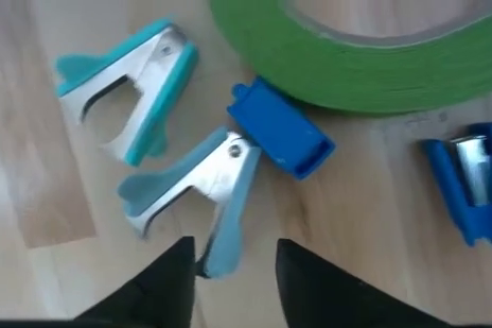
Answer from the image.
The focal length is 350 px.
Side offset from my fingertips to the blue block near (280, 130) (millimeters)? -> 14 mm right.
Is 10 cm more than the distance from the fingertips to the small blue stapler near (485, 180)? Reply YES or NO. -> YES.
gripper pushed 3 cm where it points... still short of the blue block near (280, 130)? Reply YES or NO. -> NO.
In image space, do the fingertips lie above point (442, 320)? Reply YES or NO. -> YES.
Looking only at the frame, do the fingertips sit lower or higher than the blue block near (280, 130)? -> Lower.
